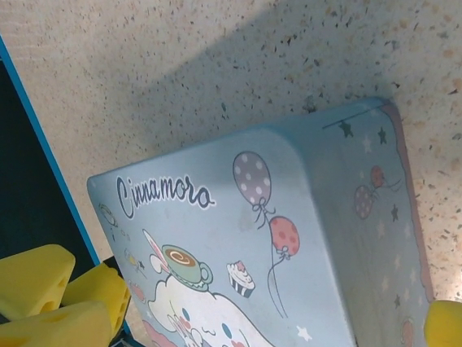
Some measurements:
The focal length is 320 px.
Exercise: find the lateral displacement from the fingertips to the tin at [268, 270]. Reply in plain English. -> About 0.1 cm to the right.
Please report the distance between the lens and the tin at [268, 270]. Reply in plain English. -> Approximately 10.1 cm.
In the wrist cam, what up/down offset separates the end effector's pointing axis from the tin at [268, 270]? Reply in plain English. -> Just 0.7 cm up.
